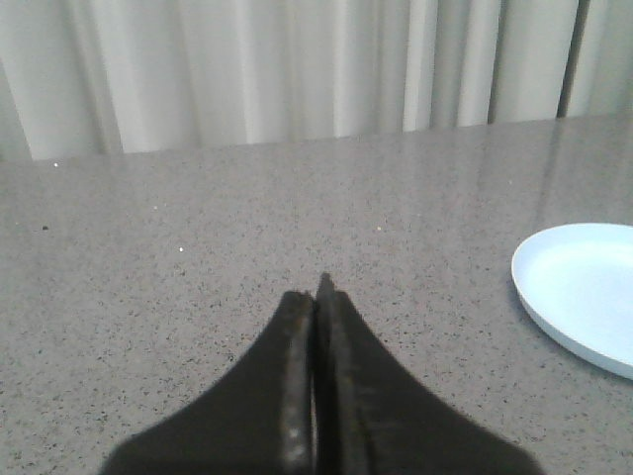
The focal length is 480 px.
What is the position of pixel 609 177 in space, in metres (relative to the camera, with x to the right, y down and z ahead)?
(0.344, -0.045, 0.576)

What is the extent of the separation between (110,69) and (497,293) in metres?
0.561

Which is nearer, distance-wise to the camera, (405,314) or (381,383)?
(381,383)

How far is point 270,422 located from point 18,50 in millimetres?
719

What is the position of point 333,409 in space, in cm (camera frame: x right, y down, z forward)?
(0.3, 3.2, 8.0)

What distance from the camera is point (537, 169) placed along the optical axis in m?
0.604

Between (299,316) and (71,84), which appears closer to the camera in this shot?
(299,316)

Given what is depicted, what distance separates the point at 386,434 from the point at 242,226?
45.6 centimetres

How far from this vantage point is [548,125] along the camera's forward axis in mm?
740

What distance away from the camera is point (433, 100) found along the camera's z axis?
0.745 m

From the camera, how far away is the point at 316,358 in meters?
0.105

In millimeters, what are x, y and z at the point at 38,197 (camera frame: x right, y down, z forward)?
(-337, -22, 591)

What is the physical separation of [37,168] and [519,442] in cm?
66.2

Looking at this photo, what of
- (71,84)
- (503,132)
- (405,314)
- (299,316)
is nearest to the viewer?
(299,316)

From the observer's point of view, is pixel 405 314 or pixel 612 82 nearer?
pixel 405 314

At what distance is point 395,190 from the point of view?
22.43 inches

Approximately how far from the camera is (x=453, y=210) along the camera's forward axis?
0.520 metres

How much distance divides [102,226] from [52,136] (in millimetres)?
250

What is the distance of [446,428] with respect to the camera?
64 mm

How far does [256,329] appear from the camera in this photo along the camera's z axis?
0.370 m

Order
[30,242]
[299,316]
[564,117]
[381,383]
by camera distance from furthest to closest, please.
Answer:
[564,117] → [30,242] → [299,316] → [381,383]

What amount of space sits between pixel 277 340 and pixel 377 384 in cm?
2.2

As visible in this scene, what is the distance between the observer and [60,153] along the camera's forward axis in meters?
0.700
